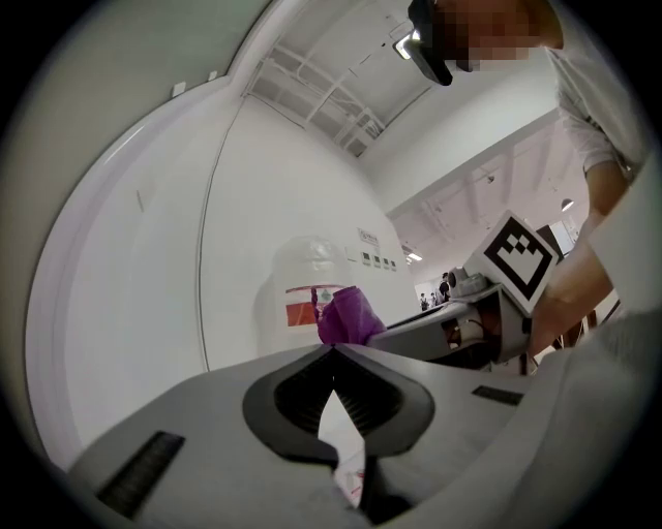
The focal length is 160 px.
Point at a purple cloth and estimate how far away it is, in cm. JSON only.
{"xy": [348, 320], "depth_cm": 14.8}
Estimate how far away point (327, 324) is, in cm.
15.9
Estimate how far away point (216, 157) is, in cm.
59.2
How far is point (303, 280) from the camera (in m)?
0.42
